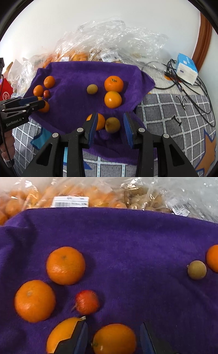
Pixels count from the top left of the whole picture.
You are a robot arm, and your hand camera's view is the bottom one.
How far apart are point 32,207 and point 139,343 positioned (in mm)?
235

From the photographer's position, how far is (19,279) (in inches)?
6.63

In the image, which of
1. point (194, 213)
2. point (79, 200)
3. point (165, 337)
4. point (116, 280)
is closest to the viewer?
point (165, 337)

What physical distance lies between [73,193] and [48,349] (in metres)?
0.219

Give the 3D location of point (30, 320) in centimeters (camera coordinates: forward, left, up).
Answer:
(13.7, 7.2, -4.8)

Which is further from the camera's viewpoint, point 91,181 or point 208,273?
point 91,181

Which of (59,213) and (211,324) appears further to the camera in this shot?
(59,213)

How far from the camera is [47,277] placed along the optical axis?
18.1 cm

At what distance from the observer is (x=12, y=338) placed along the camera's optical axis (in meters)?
0.124

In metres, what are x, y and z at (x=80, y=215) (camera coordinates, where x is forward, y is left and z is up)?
(0.219, 0.037, 0.067)

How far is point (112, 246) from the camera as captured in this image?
0.727 ft

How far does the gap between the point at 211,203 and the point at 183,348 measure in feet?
1.022

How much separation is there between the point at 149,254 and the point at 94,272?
76 mm

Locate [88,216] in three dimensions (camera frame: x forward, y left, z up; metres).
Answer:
(0.220, 0.027, 0.066)

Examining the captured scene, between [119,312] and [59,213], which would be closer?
[119,312]

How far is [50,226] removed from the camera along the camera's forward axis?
216 millimetres

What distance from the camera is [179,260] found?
0.709 ft

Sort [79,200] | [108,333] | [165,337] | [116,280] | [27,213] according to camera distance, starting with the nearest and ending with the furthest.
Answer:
[108,333] → [165,337] → [116,280] → [27,213] → [79,200]

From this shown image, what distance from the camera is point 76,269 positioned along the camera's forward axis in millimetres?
168

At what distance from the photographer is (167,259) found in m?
0.215

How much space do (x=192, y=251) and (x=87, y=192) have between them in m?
0.181

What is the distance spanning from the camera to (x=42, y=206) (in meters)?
0.234

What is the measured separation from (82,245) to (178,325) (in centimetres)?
14.9
